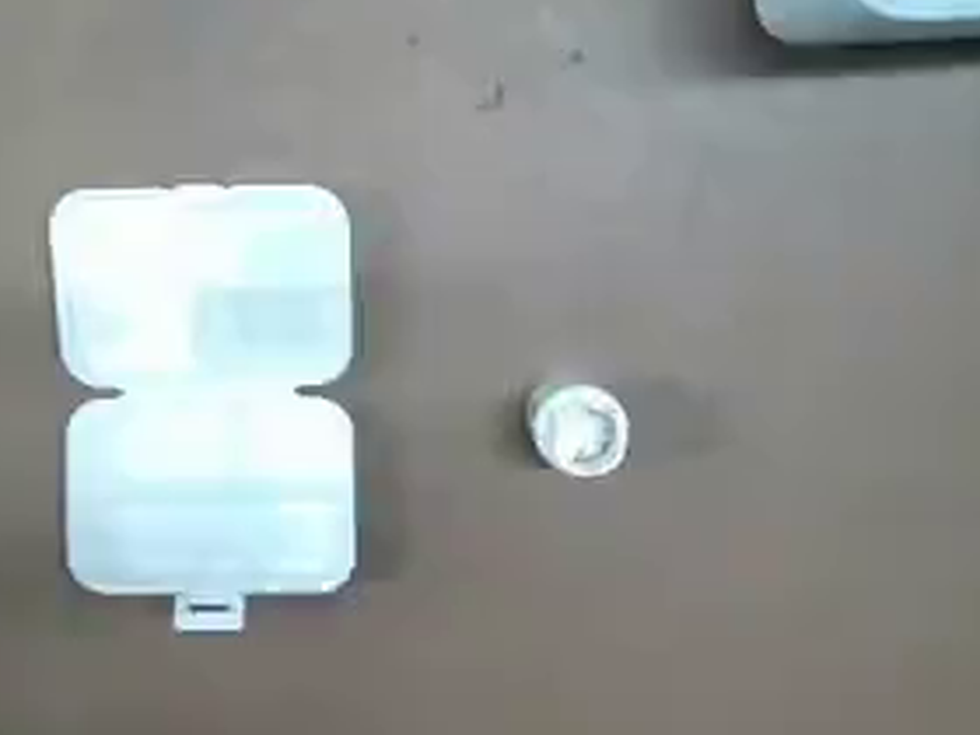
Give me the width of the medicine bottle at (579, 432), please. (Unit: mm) 36 mm
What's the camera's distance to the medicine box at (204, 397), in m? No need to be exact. 0.52 m
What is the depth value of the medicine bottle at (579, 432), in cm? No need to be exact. 49 cm
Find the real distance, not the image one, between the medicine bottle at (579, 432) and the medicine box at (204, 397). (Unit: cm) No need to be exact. 14 cm
